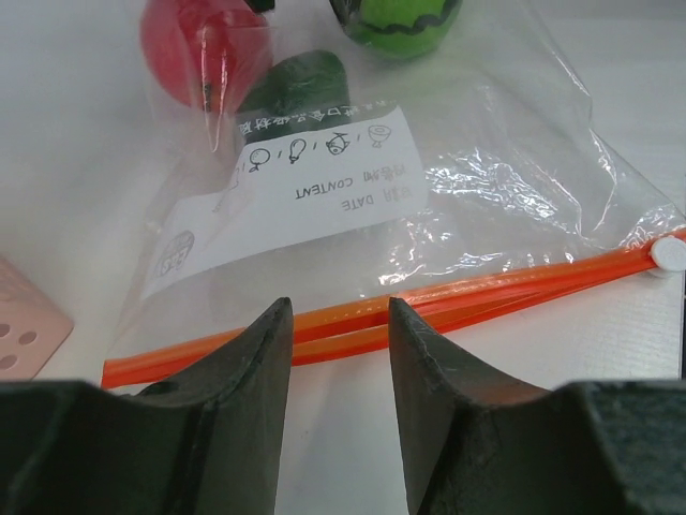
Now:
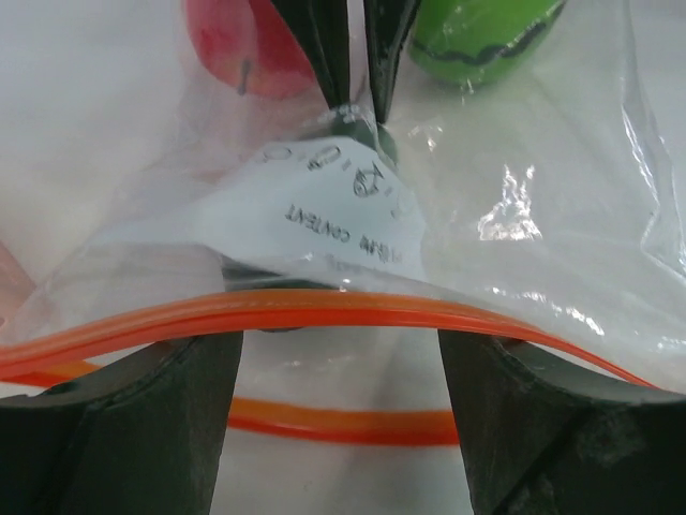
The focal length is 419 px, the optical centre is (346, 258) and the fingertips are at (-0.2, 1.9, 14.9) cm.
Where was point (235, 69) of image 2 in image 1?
[200, 93]
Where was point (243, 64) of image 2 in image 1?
[206, 87]
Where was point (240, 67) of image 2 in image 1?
[204, 90]
